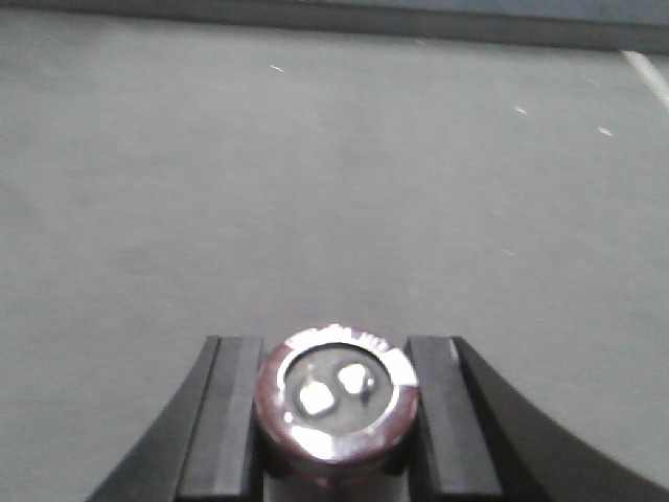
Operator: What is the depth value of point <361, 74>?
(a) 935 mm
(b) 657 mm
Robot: b
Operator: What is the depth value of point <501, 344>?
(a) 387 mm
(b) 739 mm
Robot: a
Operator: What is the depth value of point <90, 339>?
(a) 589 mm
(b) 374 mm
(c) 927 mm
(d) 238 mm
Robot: b
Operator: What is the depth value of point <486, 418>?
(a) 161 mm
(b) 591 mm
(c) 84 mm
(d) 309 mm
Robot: c
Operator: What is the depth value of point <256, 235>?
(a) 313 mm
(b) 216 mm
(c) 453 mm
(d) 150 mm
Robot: c
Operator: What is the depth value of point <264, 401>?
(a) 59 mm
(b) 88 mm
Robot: b
